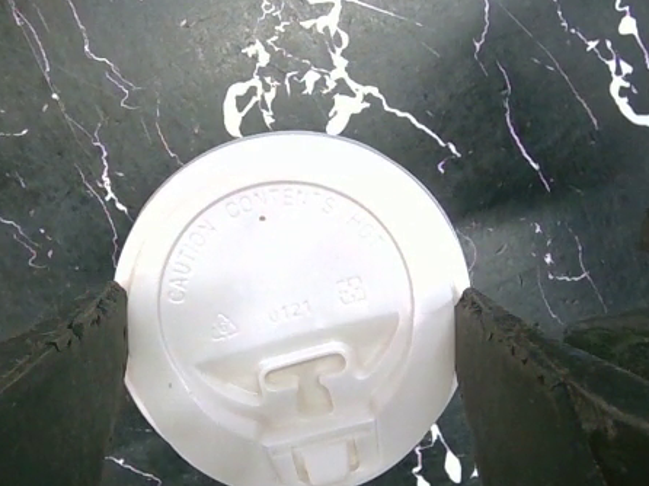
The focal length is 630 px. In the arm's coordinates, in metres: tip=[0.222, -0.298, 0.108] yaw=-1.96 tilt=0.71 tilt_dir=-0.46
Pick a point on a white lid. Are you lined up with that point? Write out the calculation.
White lid: at (277, 267)
Going straight down, the gripper lands at: (290, 301)
Error right in the picture ~ -0.002 m
Error up in the picture ~ 0.009 m
Picture right, in the arm's axes = (cos(yaw), sin(yaw)) = (cos(-1.96), sin(-1.96)) = (-0.379, -0.925)
Picture up, in the arm's axes = (-sin(yaw), cos(yaw)) = (0.925, -0.379)
Move = error right * picture right + error up * picture up = -0.002 * (-0.379, -0.925) + 0.009 * (0.925, -0.379) = (0.009, -0.002) m
Goal = tip + move = (0.222, -0.298) + (0.009, -0.002) = (0.231, -0.300) m
Length of the move = sqrt(0.009**2 + (-0.002)**2) = 0.009 m
Lined up (within 0.02 m)? 0.009 < 0.02, so yes
